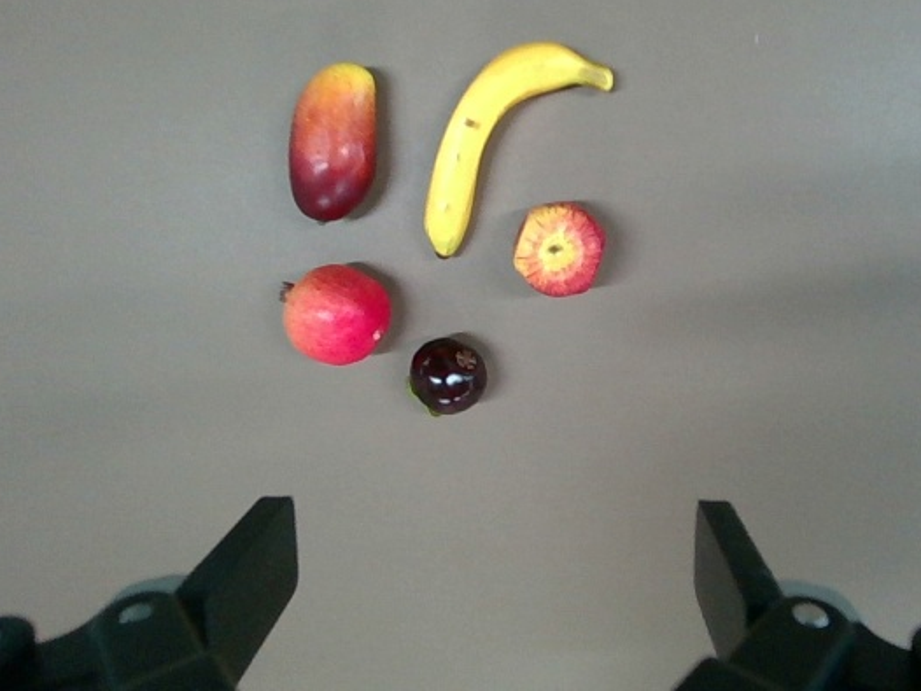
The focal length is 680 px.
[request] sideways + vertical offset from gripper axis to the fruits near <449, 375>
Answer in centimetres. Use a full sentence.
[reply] To line the gripper up with the fruits near <449, 375> in its own frame, it should move 5.8 centimetres left and 4.3 centimetres down.
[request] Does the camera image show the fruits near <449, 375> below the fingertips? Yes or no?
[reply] No.
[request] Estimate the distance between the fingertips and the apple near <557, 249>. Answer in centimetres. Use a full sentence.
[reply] Measured from the fingertips, the apple near <557, 249> is 33.1 centimetres away.
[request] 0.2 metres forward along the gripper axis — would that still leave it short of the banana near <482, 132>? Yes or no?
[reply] yes
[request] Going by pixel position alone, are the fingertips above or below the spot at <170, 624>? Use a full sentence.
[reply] The fingertips appear above the spot at <170, 624> in the camera image.
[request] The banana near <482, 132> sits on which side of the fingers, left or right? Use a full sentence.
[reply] In the photo, the banana near <482, 132> is found to the left of the gripper.
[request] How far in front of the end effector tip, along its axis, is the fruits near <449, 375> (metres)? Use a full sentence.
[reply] Depth-wise, along the approach, the fruits near <449, 375> lies in front of the fingers by 0.353 metres.
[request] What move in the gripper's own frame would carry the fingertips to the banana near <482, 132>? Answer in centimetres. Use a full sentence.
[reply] The fingertips will meet the banana near <482, 132> after a gripper-frame move of 3.2 centimetres left, 14.1 centimetres up and 35.5 centimetres forward.
